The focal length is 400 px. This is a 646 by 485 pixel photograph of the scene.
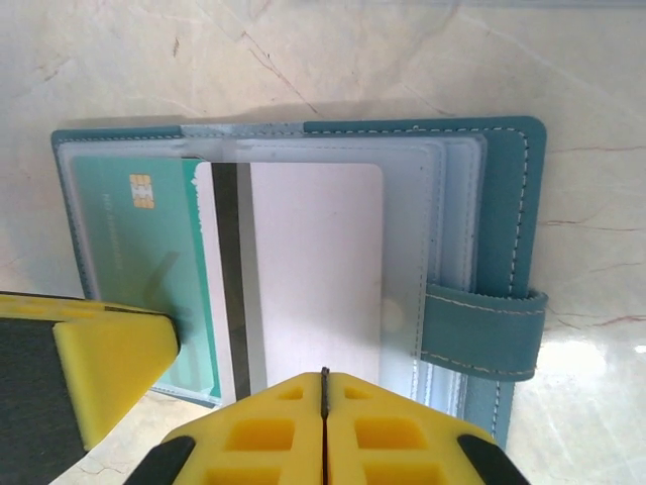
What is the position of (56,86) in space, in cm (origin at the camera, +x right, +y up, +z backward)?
(-9.4, 5.6, -14.0)

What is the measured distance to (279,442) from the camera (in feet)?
0.233

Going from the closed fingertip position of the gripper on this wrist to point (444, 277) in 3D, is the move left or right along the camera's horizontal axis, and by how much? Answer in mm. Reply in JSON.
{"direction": "right", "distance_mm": 29}

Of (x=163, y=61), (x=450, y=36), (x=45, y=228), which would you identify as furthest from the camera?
(x=45, y=228)

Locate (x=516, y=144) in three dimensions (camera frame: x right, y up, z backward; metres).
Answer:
(0.045, 0.023, -0.090)

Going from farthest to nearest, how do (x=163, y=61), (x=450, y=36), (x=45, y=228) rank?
(x=45, y=228) → (x=163, y=61) → (x=450, y=36)

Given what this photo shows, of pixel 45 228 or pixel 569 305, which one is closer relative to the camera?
pixel 569 305

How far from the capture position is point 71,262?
0.536 feet

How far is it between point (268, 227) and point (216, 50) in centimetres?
5.4

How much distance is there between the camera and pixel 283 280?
0.110 m

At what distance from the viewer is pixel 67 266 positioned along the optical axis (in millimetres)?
165

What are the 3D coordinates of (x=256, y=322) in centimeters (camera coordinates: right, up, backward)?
(-1.8, -2.3, -11.7)

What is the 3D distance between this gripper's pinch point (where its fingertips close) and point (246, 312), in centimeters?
3.7

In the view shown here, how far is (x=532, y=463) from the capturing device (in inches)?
4.45

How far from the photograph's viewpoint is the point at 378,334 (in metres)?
0.105

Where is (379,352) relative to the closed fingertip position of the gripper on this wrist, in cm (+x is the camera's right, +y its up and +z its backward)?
(1.5, 0.6, -1.3)

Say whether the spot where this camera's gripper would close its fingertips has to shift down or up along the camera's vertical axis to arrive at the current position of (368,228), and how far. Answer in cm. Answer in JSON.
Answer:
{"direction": "up", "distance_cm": 3.9}

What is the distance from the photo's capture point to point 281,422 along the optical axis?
0.227ft

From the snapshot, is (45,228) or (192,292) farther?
(45,228)

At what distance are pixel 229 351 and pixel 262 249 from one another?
3.8 cm

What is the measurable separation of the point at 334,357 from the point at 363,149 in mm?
57

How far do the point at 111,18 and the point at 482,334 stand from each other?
142 millimetres

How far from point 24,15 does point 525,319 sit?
183 millimetres

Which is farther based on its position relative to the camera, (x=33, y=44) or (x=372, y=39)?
(x=33, y=44)

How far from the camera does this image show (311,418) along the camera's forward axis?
0.068m

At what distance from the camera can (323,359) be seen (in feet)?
0.372
